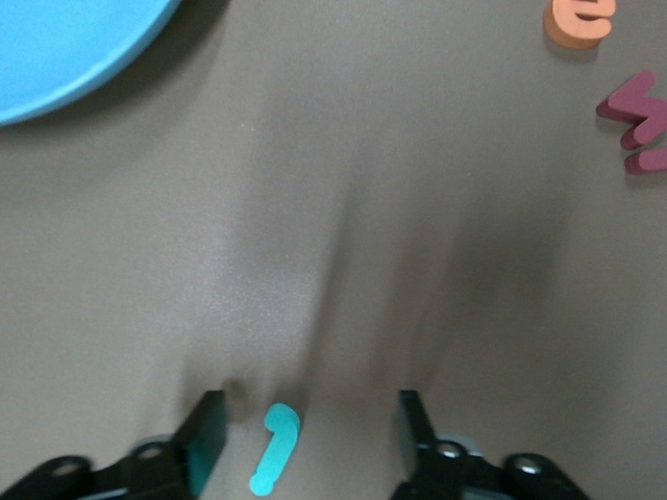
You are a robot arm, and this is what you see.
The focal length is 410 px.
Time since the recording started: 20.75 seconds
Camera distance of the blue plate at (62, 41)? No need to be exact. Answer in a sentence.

The range from the camera to the blue plate at (62, 41) is 166 millimeters.

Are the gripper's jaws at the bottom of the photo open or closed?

The gripper's jaws are open.

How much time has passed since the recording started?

20.75 seconds have passed since the recording started.

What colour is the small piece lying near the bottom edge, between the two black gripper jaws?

The small piece is turquoise.

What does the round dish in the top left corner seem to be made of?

Probably plastic

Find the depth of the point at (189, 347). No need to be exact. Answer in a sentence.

From the viewpoint of this photo, the point at (189, 347) is 166 millimeters away.

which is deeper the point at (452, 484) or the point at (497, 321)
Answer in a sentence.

Of the two, the point at (452, 484) and the point at (497, 321), the farther is the point at (497, 321).

